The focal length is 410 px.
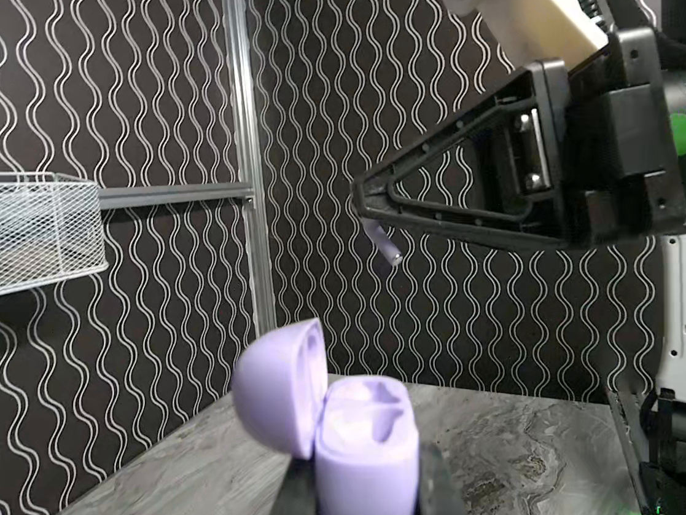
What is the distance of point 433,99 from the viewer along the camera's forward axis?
2.502 feet

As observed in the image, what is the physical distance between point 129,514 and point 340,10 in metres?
0.868

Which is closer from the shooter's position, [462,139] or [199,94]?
[462,139]

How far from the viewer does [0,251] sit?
1.495 feet

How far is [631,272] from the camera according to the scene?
2.169ft

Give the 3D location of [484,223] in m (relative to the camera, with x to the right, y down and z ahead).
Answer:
(0.055, -0.013, 0.156)

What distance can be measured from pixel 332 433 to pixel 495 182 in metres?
0.131

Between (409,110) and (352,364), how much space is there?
1.765 ft

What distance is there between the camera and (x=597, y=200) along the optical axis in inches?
5.34

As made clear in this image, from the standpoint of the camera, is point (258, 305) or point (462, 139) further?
point (258, 305)

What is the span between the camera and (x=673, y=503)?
1.366 feet

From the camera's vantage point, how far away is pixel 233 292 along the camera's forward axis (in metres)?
0.969

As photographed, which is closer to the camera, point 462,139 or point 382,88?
point 462,139

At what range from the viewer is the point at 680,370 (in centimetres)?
39.8

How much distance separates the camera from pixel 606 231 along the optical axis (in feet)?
0.445

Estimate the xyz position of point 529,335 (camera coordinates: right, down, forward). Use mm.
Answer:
(353, 135, 759)

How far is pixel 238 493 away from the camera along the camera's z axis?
1.948 ft

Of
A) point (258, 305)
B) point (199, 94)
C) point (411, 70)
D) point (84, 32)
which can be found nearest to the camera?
point (84, 32)

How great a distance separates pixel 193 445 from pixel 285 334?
0.725 m

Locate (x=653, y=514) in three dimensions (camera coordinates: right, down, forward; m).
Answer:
(0.349, 0.268, 0.451)

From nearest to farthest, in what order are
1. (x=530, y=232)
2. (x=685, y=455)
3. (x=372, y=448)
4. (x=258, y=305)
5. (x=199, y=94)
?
(x=372, y=448) < (x=530, y=232) < (x=685, y=455) < (x=199, y=94) < (x=258, y=305)

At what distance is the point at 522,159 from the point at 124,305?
2.424ft

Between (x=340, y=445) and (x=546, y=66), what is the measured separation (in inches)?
5.42
